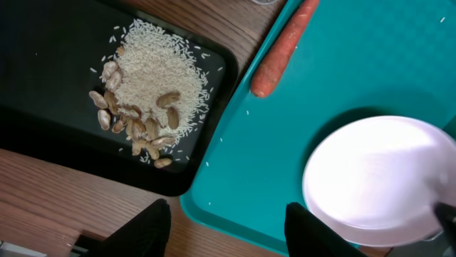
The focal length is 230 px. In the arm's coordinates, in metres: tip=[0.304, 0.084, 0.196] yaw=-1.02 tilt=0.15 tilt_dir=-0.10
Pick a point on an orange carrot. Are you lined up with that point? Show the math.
Orange carrot: pixel (274, 63)
Where the gripper would land: (213, 103)
Error right in the image: about 0.066 m
Error up in the image: about 0.049 m
Image right, in the arm's axes = (cos(yaw), sin(yaw)) = (cos(-1.02), sin(-1.02)) = (0.523, -0.852)
Image up, in the arm's axes = (-sin(yaw), cos(yaw)) = (0.852, 0.523)
Move = error right * image right + error up * image up = 0.066 * (0.523, -0.852) + 0.049 * (0.852, 0.523) = (0.076, -0.031) m
Target = tip + move = (0.304, 0.084) + (0.076, -0.031) = (0.380, 0.053) m
Length of the move = sqrt(0.076^2 + (-0.031)^2) = 0.082 m
Lined up (within 0.02 m)? 0.082 >= 0.02, so no
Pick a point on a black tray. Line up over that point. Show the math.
Black tray: pixel (55, 32)
Where the gripper would land: (213, 103)
Error right in the image: about -0.166 m
Error up in the image: about 0.078 m
Image right, in the arm's axes = (cos(yaw), sin(yaw)) = (cos(-1.02), sin(-1.02)) = (0.523, -0.852)
Image up, in the arm's axes = (-sin(yaw), cos(yaw)) = (0.852, 0.523)
Move = error right * image right + error up * image up = -0.166 * (0.523, -0.852) + 0.078 * (0.852, 0.523) = (-0.020, 0.182) m
Target = tip + move = (0.304, 0.084) + (-0.020, 0.182) = (0.284, 0.266) m
Length of the move = sqrt((-0.020)^2 + 0.182^2) = 0.183 m
Already lined up (within 0.02 m)? 0.183 >= 0.02, so no
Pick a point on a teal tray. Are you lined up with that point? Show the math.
Teal tray: pixel (371, 68)
Where the gripper would land: (213, 103)
Error right in the image: about 0.195 m
Error up in the image: about 0.043 m
Image right, in the arm's axes = (cos(yaw), sin(yaw)) = (cos(-1.02), sin(-1.02)) = (0.523, -0.852)
Image up, in the arm's axes = (-sin(yaw), cos(yaw)) = (0.852, 0.523)
Move = error right * image right + error up * image up = 0.195 * (0.523, -0.852) + 0.043 * (0.852, 0.523) = (0.139, -0.144) m
Target = tip + move = (0.304, 0.084) + (0.139, -0.144) = (0.443, -0.060) m
Length of the move = sqrt(0.139^2 + (-0.144)^2) = 0.200 m
Lined up (within 0.02 m)? 0.200 >= 0.02, so no
